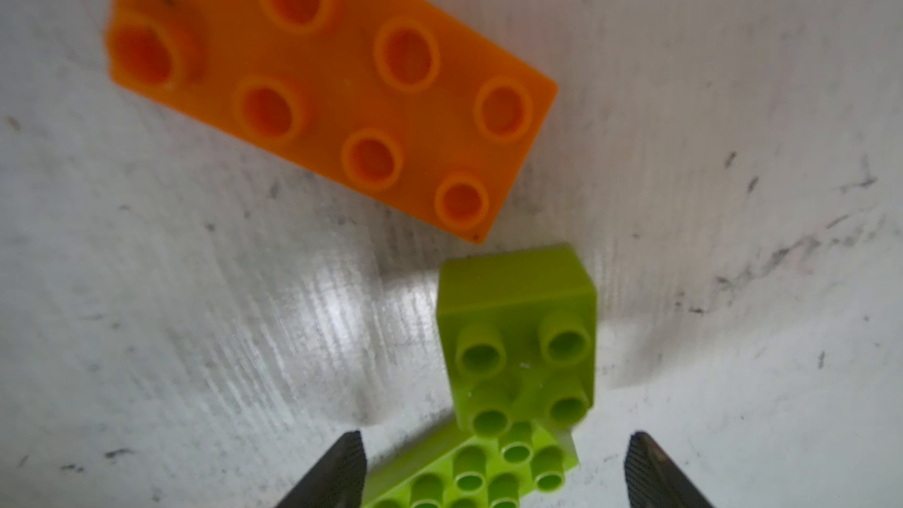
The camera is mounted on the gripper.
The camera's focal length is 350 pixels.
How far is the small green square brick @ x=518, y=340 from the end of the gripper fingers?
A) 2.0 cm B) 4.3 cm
B)
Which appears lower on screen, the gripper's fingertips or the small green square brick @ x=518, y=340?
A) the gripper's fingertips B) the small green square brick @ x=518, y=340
A)
